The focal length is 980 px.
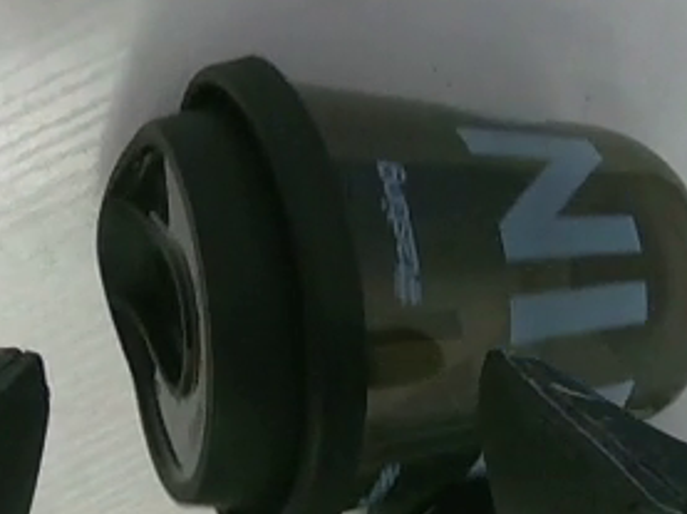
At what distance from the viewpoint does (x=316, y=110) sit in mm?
164

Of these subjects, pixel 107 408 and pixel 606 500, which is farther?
pixel 107 408

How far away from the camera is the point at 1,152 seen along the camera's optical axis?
0.202 m

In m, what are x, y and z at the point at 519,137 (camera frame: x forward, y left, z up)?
(0.189, -0.033, 0.023)

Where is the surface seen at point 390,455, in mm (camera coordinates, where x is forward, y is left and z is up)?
(167, -8, -33)

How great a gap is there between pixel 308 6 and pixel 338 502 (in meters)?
0.101

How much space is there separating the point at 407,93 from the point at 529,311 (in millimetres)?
67

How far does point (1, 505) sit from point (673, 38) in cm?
17.9

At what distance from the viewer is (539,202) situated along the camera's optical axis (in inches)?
6.98

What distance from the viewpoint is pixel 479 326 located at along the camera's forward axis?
168mm

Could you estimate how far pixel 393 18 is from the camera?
8.20 inches

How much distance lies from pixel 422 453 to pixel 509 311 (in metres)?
0.029

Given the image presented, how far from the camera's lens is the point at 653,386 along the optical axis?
7.84 inches

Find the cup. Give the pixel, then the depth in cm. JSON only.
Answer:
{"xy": [467, 289], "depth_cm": 16.6}

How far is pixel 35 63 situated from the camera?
0.194 m

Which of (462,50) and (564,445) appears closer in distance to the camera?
(564,445)

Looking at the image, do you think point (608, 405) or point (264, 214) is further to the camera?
point (264, 214)

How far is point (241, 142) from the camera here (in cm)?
16.1
